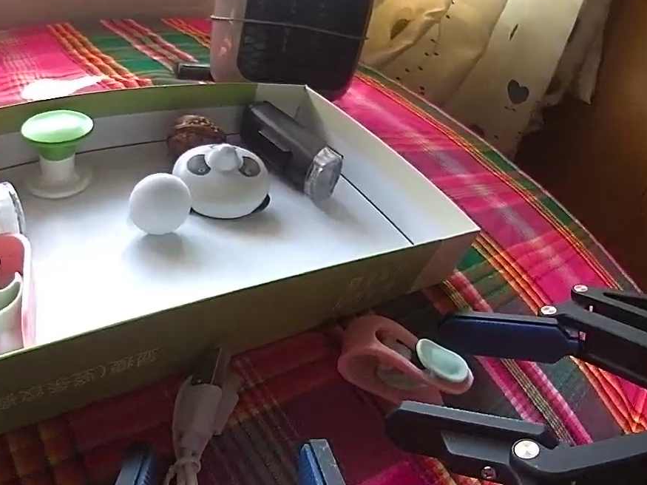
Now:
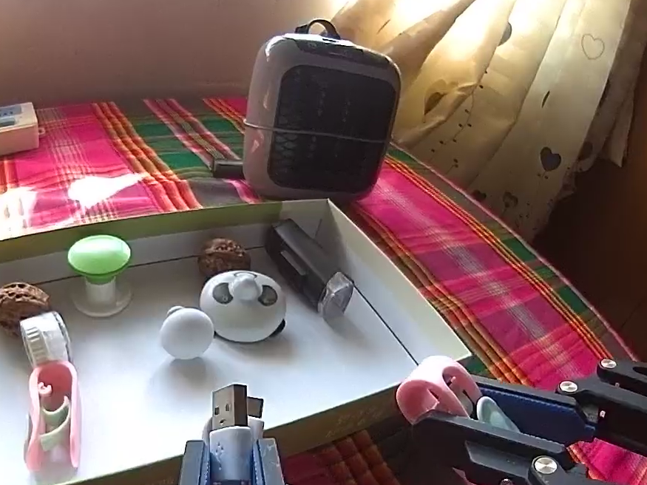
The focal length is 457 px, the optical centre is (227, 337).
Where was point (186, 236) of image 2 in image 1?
[153, 117]
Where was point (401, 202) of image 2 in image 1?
[375, 108]
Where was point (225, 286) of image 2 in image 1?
[201, 157]
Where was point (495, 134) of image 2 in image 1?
[462, 64]
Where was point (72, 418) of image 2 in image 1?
[24, 297]
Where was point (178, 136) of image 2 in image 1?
[138, 47]
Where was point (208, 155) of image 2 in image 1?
[170, 61]
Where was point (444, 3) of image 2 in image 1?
out of view
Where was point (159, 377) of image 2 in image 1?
[127, 254]
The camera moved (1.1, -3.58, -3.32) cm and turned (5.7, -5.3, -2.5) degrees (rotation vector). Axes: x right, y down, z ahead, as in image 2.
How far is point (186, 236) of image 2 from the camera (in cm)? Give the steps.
Match in image 1: (153, 117)
Lens distortion: too large to triangulate
Estimated depth ≈ 26.8 cm
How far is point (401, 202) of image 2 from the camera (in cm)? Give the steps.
Match in image 1: (375, 108)
Lens distortion: too large to triangulate
Estimated depth ≈ 39.9 cm
